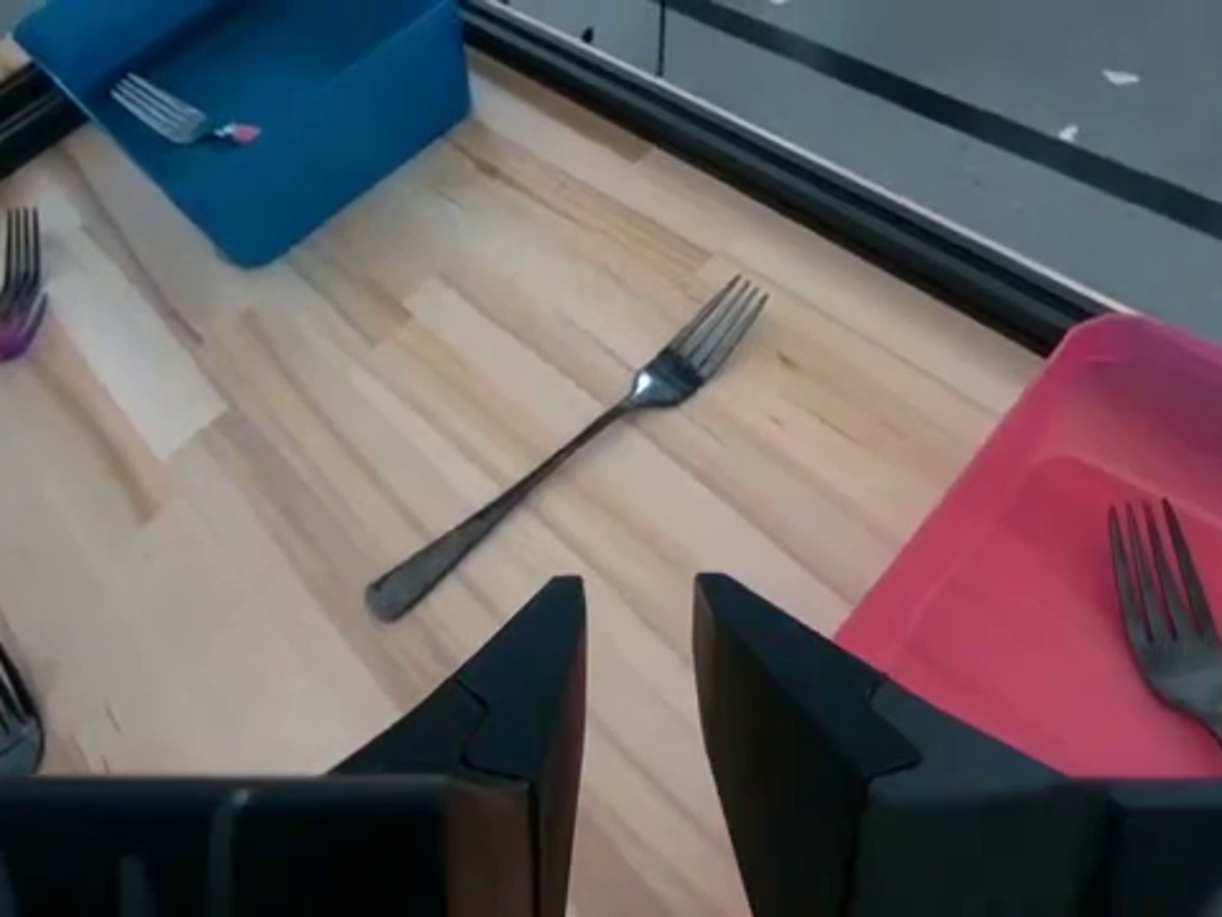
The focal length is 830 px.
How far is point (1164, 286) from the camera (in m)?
1.24
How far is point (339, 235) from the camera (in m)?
0.45
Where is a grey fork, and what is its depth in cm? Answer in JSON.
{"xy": [1169, 625], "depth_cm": 26.2}
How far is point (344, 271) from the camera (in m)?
0.43
